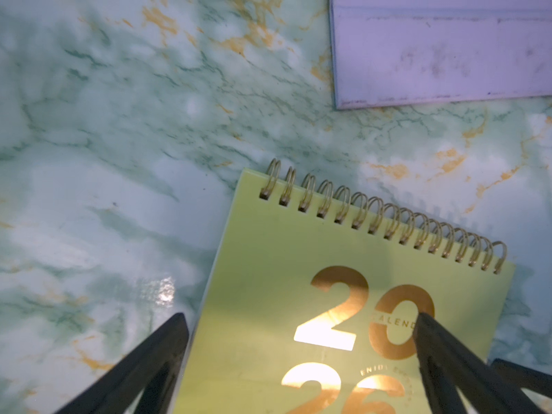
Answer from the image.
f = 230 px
Q: distance from camera to the spot at pixel (220, 189)? Answer in a sentence.
A: Relative to the camera, the spot at pixel (220, 189) sits at a depth of 11.3 cm.
Q: Depth estimate for the spot at pixel (455, 322), please. Answer in a sentence.
A: The spot at pixel (455, 322) appears at a camera distance of 12.7 cm.
Q: In this picture, how far from the camera is the spot at pixel (150, 291)? Answer in a sentence.
A: From where the picture was taken, the spot at pixel (150, 291) is about 12.1 cm away.
Q: Distance of the spot at pixel (425, 300) from the lens? Answer in a sentence.
A: The estimated depth of the spot at pixel (425, 300) from the camera is 12.1 cm.
Q: Range to the spot at pixel (501, 292)? Answer in a sentence.
A: The depth of the spot at pixel (501, 292) is 13.0 cm.
Q: Give the 3D distance separating the spot at pixel (150, 291) and the spot at pixel (425, 300). Answer in a sentence.
A: The segment joining the spot at pixel (150, 291) and the spot at pixel (425, 300) has a length of 14.2 cm.
Q: What is the distance between the camera and the spot at pixel (82, 39)? Answer in a sentence.
A: Along the camera's viewing axis, the spot at pixel (82, 39) is 9.9 cm out.
Q: what is distance of the spot at pixel (176, 70) to the camera
Answer in a sentence.
A: Relative to the camera, the spot at pixel (176, 70) sits at a depth of 10.3 cm.
